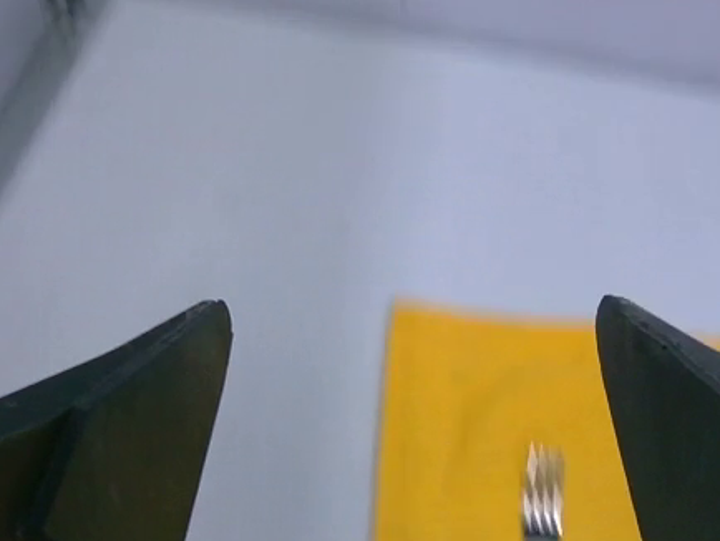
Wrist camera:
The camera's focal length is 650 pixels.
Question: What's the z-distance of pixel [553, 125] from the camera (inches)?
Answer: 25.1

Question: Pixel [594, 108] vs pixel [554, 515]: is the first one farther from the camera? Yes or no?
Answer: Yes.

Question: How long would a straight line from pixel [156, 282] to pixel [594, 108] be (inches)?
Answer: 18.5

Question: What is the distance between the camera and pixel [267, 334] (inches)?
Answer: 18.6

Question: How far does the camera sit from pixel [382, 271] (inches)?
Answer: 20.2

